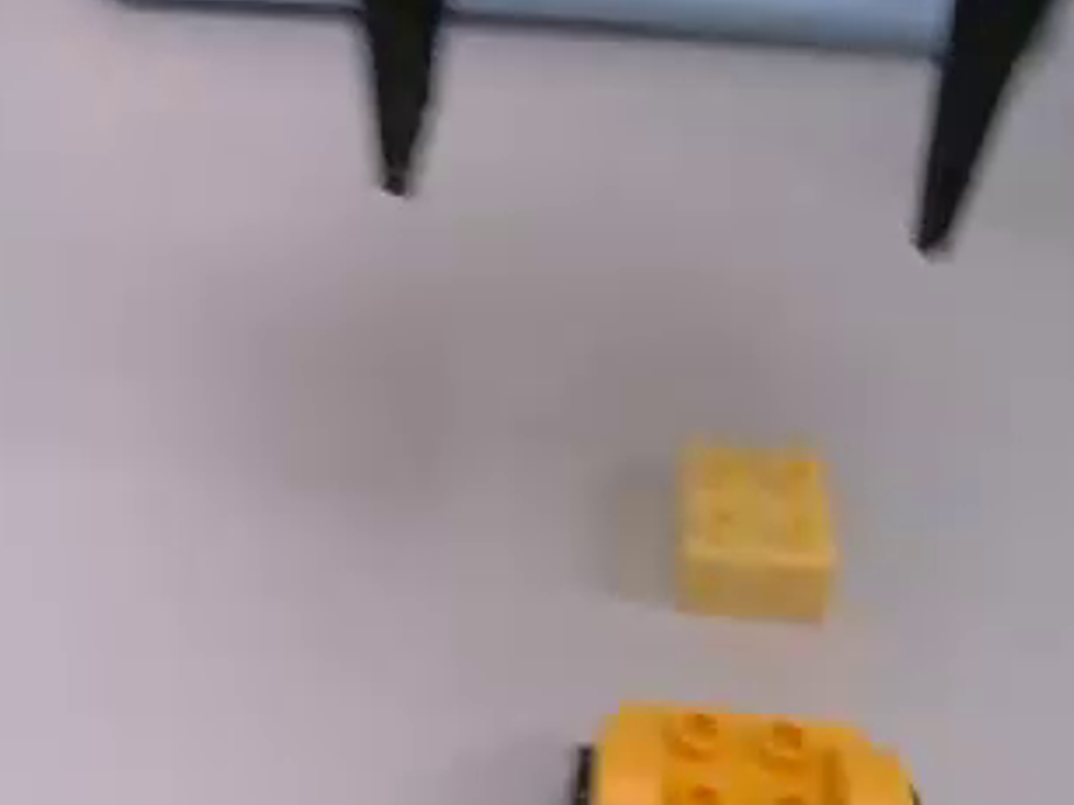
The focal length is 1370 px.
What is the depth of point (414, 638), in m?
0.30
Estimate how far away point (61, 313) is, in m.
0.39
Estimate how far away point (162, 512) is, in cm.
33.0
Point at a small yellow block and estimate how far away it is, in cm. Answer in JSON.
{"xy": [757, 505], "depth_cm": 30.8}
